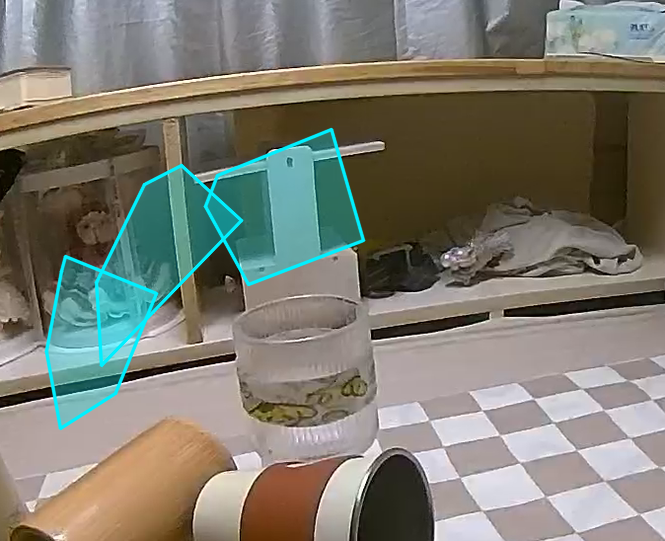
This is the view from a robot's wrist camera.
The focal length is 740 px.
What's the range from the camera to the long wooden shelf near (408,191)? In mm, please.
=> 1068
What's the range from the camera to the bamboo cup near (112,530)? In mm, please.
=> 322
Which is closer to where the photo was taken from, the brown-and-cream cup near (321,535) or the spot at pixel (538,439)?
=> brown-and-cream cup near (321,535)
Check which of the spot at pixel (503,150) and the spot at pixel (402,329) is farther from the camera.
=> spot at pixel (503,150)
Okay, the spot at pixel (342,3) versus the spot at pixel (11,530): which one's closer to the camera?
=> spot at pixel (11,530)
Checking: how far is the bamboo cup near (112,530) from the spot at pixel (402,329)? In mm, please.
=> 575
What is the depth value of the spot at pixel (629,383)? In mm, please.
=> 518
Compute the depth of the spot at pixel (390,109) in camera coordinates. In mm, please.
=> 1041
